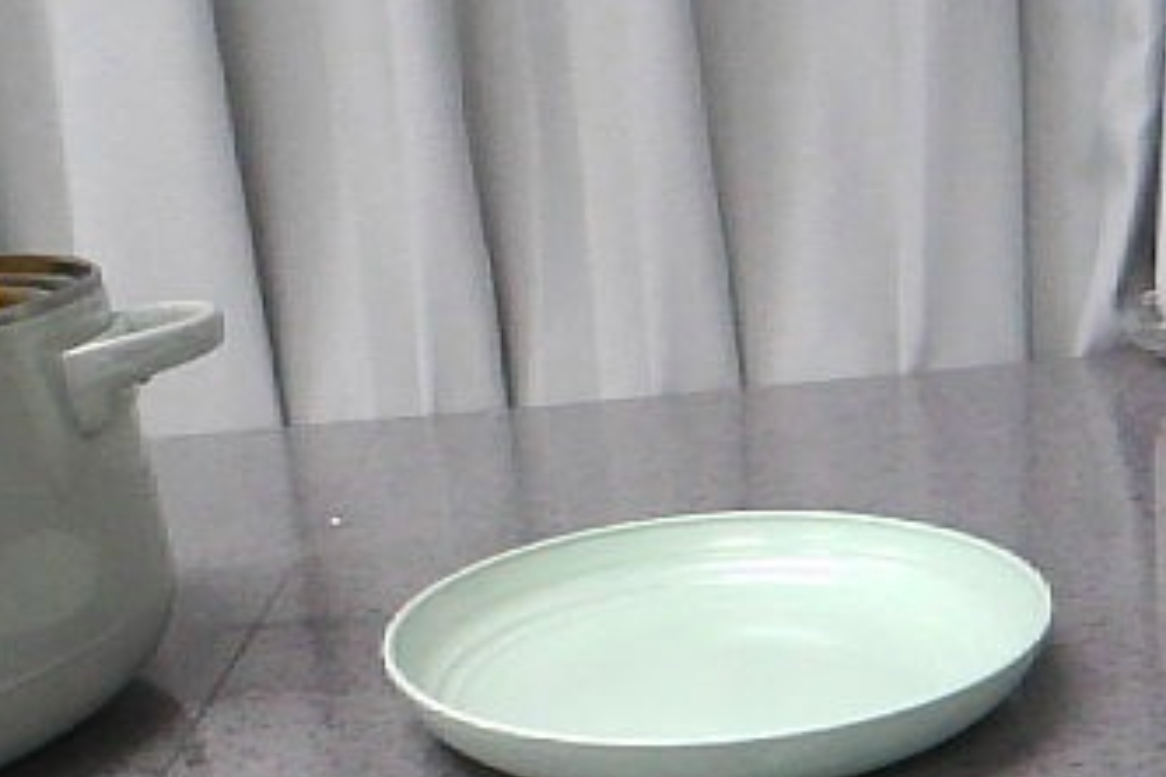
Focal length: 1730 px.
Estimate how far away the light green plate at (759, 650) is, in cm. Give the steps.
True span ≈ 18.6 cm
Opposite edges: (394, 679), (1044, 629)
Span in the image = √((1044 - 394)² + (679 - 629)²) = 652 px
Distance from the camera = focal length · true span / span in the image = 1730 · 18.6 / 652 = 49.4 cm
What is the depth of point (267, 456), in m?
0.89
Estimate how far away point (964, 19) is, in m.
0.88
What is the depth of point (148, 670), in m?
0.60
